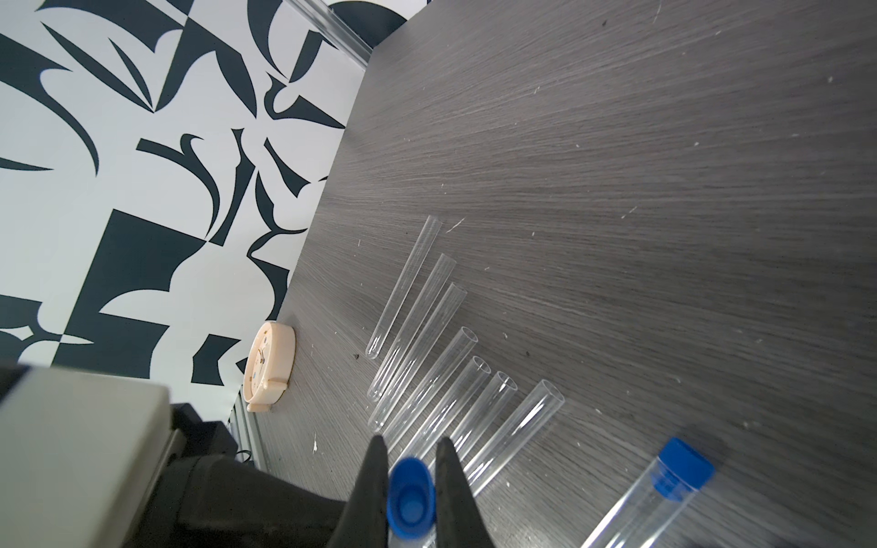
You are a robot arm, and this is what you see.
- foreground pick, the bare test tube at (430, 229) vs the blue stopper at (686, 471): The blue stopper
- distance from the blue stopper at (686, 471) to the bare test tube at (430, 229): 10 inches
